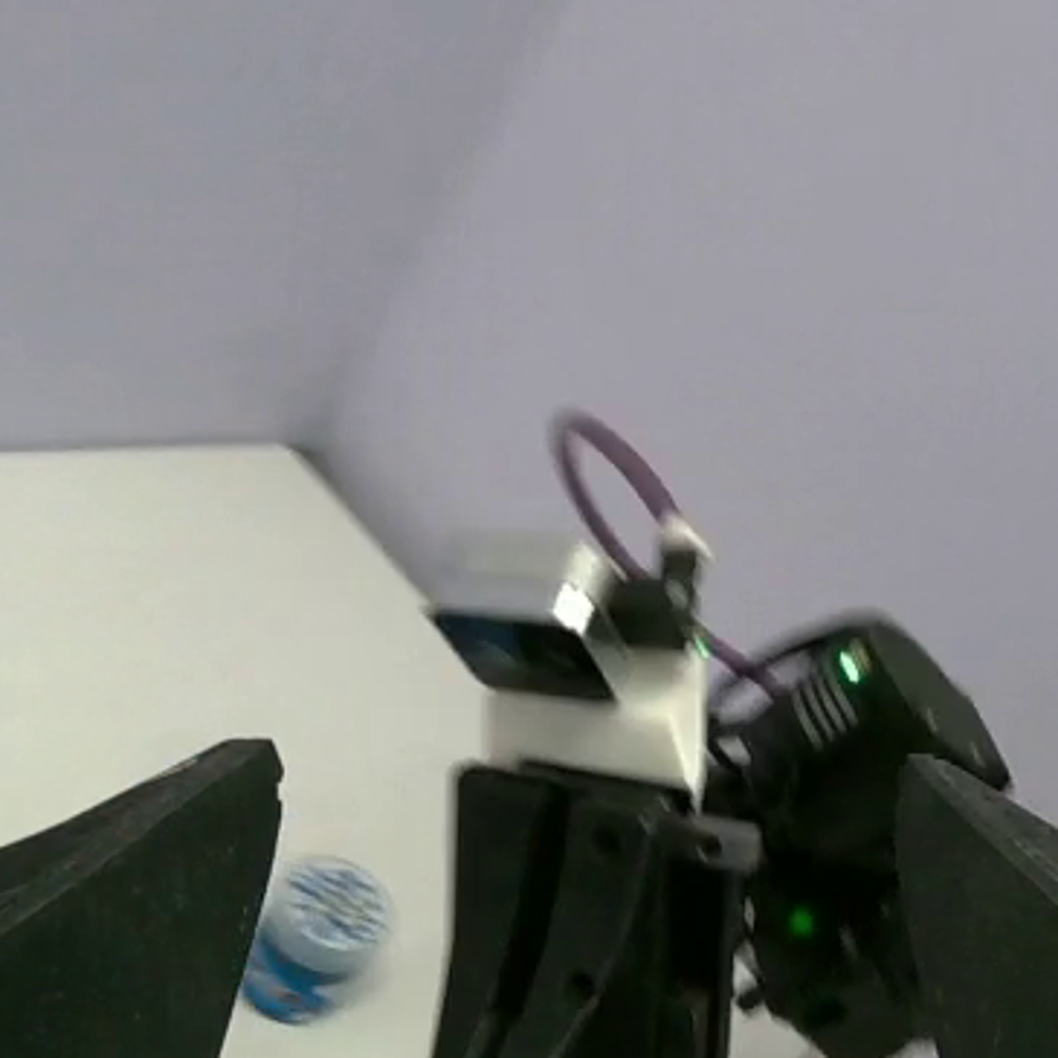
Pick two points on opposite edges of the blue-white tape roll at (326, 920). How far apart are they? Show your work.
Physical size ≈ 9.0 cm
Edges: (278, 1018), (355, 865)
Size in pixels = √((355 − 278)² + (1018 − 865)²) = 171 px
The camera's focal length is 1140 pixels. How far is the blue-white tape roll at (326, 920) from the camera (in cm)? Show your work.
Distance from the camera = focal length × physical size ÷ size in pixels = 1140 × 9.0 ÷ 171 = 60.0 cm
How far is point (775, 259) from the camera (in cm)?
82.0
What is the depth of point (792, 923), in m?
0.36
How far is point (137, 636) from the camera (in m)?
0.77
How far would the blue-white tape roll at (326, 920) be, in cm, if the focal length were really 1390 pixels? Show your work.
Distance from the camera = focal length × physical size ÷ size in pixels = 1390 × 9.0 ÷ 171 = 73.2 cm
